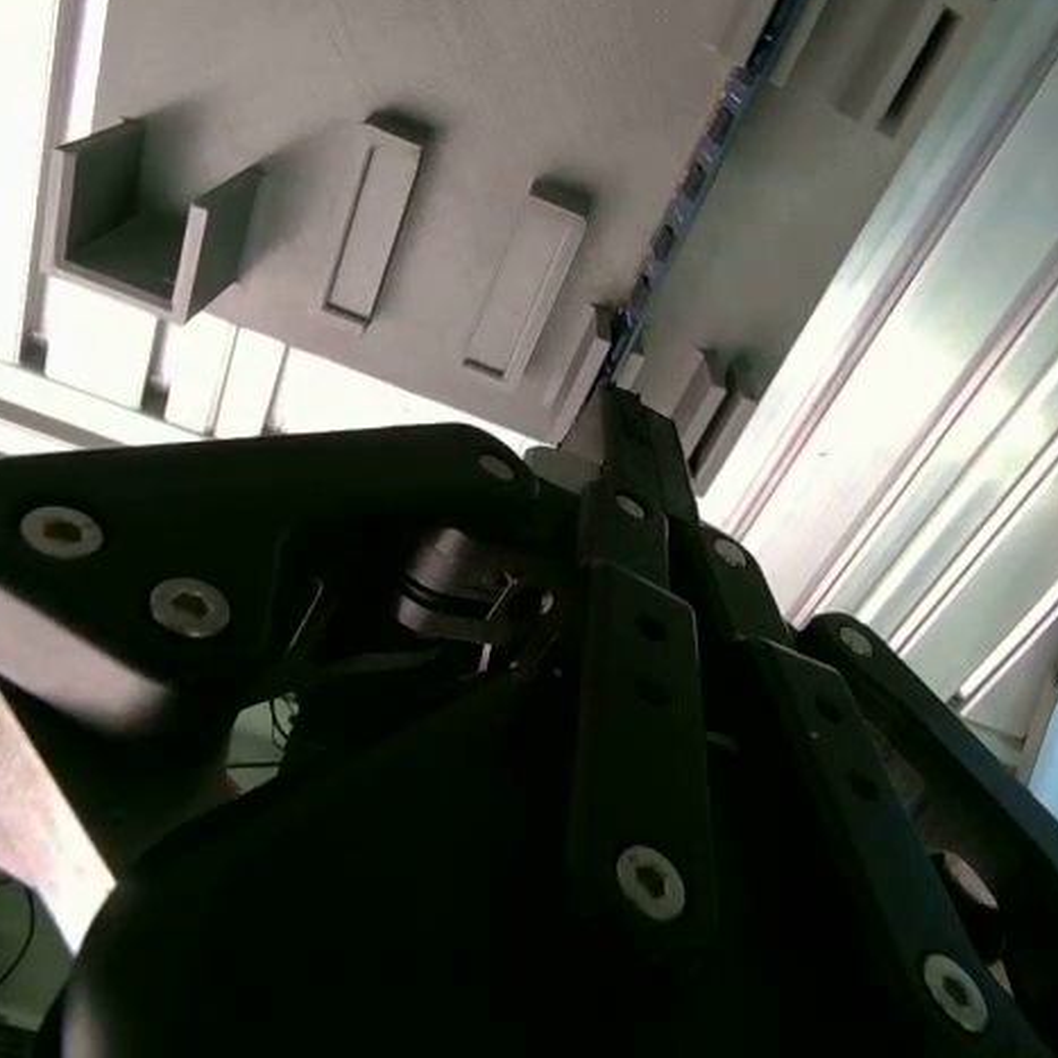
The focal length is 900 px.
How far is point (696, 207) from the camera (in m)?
0.236
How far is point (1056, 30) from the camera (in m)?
0.230
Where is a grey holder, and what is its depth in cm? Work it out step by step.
Pixel: (166, 263)
Edge pixels: (51, 178), (242, 256)
Span in pixels = √((242 − 51)² + (256 − 178)²) = 206 px
Physical span ≈ 5.1 cm
Distance = focal length × physical span / span in pixels = 900 × 5.1 / 206 = 22.3 cm
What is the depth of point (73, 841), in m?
0.066
